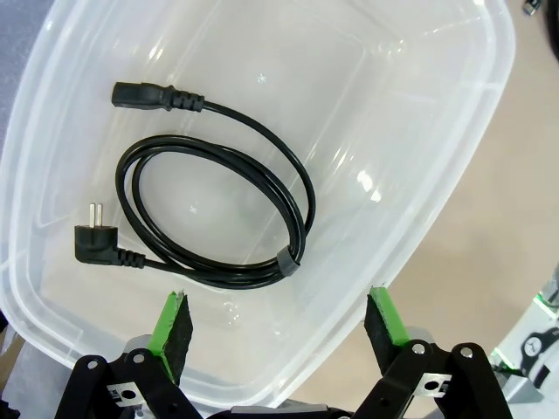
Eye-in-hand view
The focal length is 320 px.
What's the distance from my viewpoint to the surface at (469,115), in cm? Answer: 14.0 cm
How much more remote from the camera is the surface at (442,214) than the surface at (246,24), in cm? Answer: 8.2 cm
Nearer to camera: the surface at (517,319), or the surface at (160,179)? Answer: the surface at (160,179)
